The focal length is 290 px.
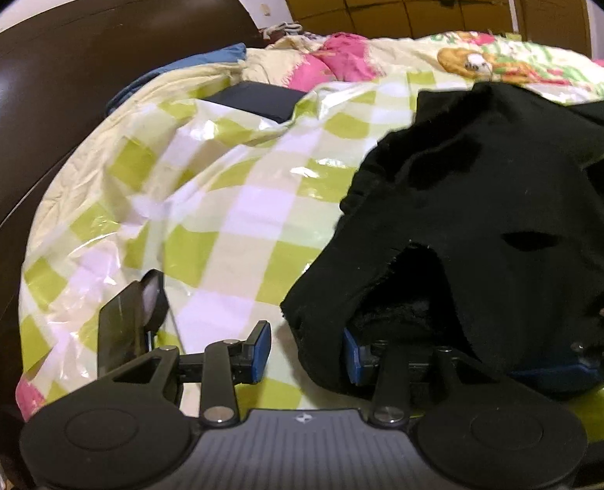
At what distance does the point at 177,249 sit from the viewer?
0.828ft

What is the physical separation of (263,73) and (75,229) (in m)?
0.562

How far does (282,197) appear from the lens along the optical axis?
267 millimetres

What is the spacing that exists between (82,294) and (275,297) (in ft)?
0.772

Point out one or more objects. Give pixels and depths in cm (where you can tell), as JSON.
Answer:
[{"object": "brown headboard", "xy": [68, 88]}, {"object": "glossy green-checked sheet", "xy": [231, 208], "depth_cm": 27.0}, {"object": "black pants", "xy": [495, 193]}, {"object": "cartoon-print quilt", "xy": [495, 57], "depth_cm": 48.8}]

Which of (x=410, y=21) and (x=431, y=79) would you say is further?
(x=410, y=21)

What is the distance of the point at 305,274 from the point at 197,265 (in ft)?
0.363

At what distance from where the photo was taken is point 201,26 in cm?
75.9

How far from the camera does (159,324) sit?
0.706 feet

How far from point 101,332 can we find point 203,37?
980mm

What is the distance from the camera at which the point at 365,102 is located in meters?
0.400

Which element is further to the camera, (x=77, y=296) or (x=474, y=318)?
(x=77, y=296)

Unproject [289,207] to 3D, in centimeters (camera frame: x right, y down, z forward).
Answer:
(-1.1, -3.4, 25.9)

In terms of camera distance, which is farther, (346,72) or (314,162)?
(346,72)

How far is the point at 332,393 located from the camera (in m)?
0.150

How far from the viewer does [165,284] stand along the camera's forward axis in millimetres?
231

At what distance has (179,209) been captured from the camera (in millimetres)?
284

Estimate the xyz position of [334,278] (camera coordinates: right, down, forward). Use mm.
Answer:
(19, 19, 166)
